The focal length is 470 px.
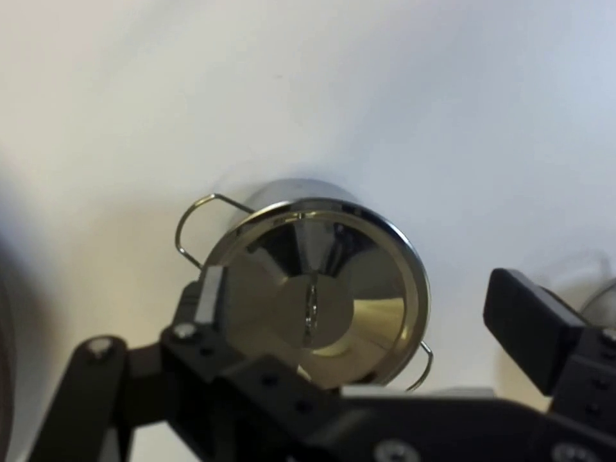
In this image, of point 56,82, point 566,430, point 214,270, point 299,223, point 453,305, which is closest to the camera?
point 566,430

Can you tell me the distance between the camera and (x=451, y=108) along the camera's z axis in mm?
246

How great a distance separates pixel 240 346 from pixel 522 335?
0.106 metres

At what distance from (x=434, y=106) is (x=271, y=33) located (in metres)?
0.090

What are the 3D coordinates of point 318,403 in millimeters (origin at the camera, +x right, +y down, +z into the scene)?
(2, 32, 86)

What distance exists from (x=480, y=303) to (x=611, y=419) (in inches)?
7.72

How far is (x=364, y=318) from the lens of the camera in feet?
0.649

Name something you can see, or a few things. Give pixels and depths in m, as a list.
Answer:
- lid (334, 301): 0.195 m

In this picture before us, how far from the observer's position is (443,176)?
0.256 m

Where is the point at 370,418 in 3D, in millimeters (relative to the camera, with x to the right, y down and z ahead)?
(11, 32, 82)

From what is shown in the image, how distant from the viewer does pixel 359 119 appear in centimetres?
24.4

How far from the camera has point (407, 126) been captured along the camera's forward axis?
0.811ft

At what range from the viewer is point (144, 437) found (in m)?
0.293

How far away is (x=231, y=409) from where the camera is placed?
92 millimetres

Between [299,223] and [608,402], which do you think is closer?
[608,402]

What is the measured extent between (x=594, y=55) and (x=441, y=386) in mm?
196

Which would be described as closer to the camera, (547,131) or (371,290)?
(371,290)

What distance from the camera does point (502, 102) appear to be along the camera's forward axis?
247 millimetres
